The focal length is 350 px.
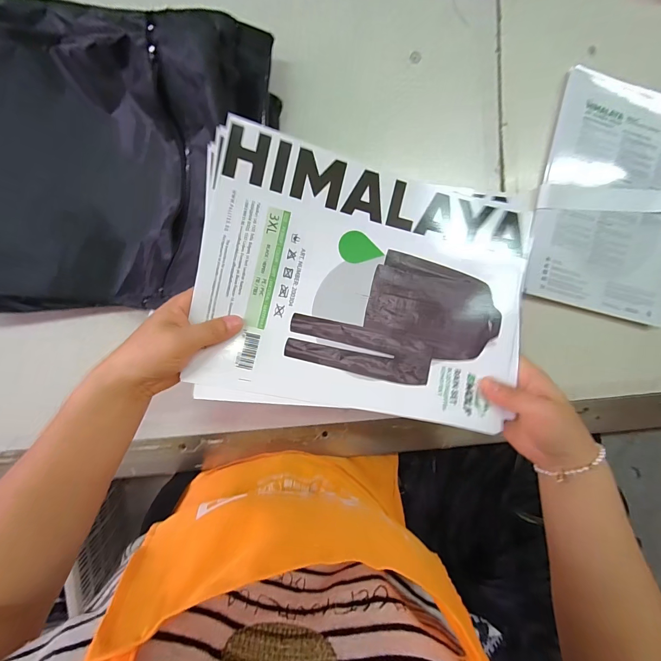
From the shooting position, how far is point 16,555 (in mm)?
243

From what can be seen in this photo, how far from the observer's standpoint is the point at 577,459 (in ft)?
0.94

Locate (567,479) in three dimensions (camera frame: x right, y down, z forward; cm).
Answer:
(20.3, 12.7, 29.7)

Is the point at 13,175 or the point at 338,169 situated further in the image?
the point at 13,175

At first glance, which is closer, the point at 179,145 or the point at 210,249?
the point at 210,249

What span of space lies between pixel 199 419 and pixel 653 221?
2.170ft

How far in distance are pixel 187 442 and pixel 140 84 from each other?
415 mm

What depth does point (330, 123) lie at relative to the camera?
1.425ft

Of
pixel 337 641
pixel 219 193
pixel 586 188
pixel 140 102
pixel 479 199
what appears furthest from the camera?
pixel 586 188

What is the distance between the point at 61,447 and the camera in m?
0.26

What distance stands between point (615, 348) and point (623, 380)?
48 millimetres

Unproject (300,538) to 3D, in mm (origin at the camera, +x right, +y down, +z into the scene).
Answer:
(-16, 114, 191)

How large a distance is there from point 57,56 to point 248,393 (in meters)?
0.42

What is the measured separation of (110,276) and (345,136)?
332 mm

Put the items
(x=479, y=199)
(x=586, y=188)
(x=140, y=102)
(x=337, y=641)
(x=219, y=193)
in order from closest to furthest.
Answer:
1. (x=337, y=641)
2. (x=219, y=193)
3. (x=479, y=199)
4. (x=140, y=102)
5. (x=586, y=188)

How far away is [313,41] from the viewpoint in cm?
42.2

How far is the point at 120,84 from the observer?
373 millimetres

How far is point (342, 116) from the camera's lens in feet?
1.43

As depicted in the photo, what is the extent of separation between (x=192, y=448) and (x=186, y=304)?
248mm

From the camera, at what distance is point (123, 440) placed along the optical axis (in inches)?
11.67

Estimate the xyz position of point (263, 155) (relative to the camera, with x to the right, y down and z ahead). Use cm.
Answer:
(-5.5, -14.5, 28.8)

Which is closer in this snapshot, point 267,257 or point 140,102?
point 267,257

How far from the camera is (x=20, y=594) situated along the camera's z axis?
9.54 inches
